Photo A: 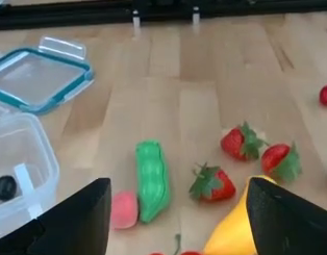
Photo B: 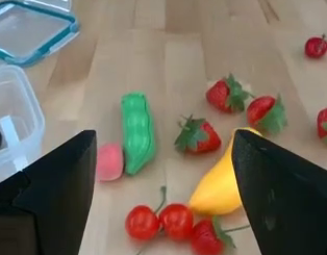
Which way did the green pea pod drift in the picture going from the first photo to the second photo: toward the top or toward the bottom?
toward the top

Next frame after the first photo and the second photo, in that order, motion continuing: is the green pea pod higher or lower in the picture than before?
higher

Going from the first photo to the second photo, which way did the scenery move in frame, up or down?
up

